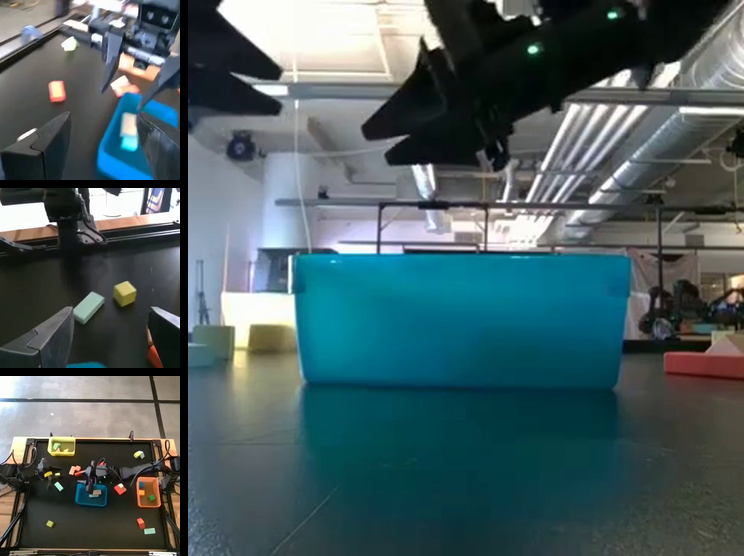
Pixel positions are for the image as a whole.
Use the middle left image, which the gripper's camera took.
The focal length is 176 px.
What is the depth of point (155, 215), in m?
0.587
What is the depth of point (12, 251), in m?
0.435
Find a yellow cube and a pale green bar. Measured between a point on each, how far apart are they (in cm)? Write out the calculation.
Yellow cube: at (125, 293), depth ≈ 31.4 cm
Pale green bar: at (88, 306), depth ≈ 31.6 cm
Gap across the image ≈ 6.9 cm
Depth gap = 31.6 − 31.4 = 0.2 cm
Straight-line distance = √(gap across the image² + depth gap²) = √(6.9² + 0.2²) = 6.9 cm
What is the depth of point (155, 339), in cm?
9.4
